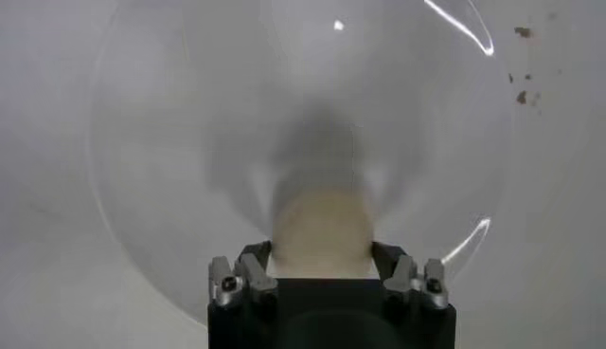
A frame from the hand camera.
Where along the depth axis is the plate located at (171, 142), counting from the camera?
23.7 cm.
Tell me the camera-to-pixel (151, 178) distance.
23.4 cm.
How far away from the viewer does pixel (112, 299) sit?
24.5 cm.
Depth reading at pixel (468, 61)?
24.8 cm.
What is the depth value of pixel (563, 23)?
26.8 cm.
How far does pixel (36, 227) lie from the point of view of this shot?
23.8 cm.
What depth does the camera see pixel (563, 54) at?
26.9 cm.
